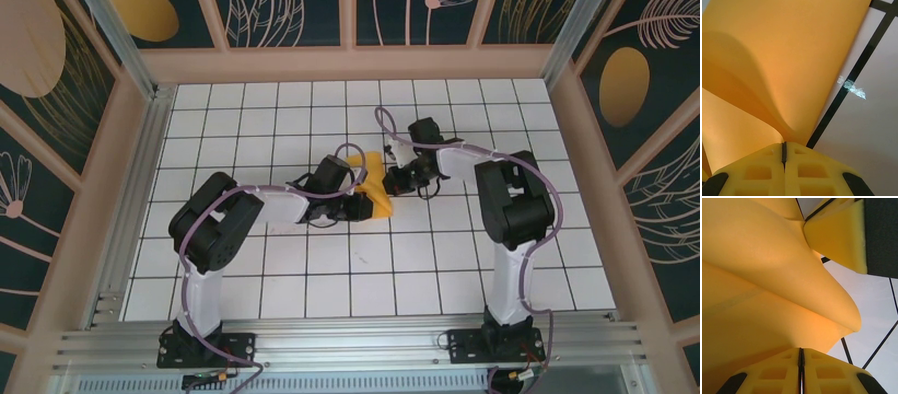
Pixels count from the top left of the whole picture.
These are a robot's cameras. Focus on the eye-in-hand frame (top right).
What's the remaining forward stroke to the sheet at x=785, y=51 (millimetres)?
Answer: 29 millimetres
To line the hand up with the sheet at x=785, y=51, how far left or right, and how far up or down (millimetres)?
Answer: right: 1 millimetre / up: 45 millimetres
